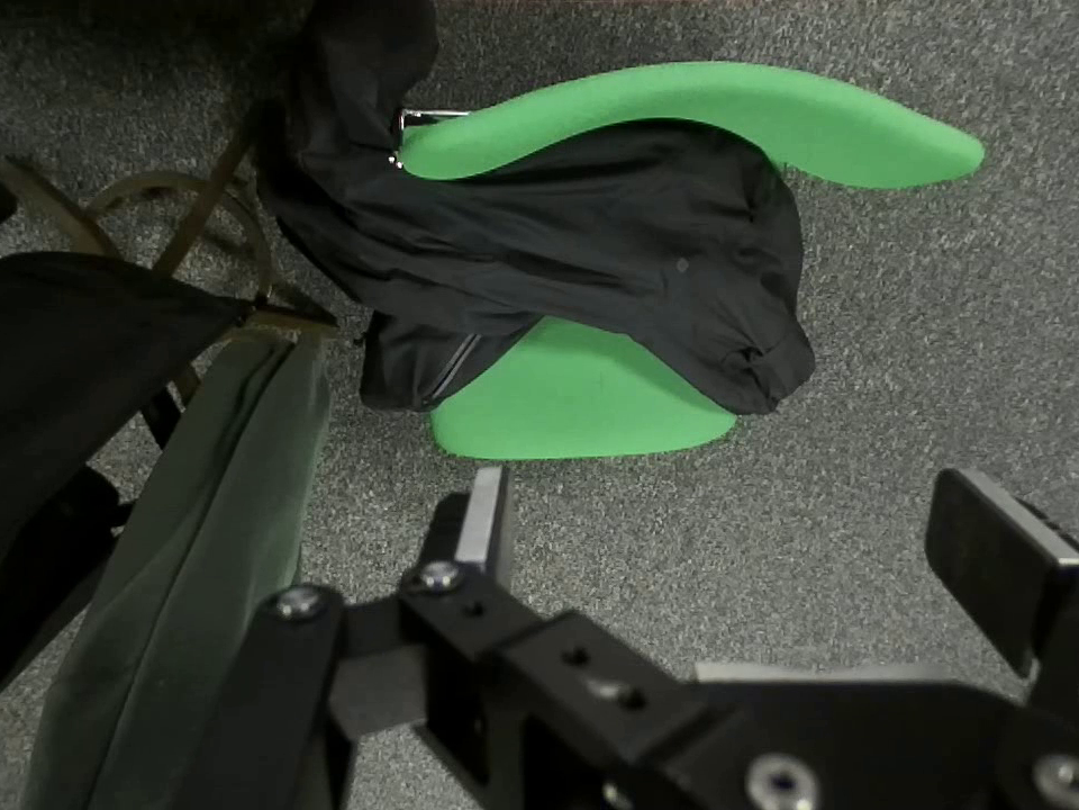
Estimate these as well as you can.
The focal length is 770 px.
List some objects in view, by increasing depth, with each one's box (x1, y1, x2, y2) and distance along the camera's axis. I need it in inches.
- black jacket: [260, 0, 814, 413]; 34.3 in
- green chair: [399, 62, 983, 460]; 38.8 in

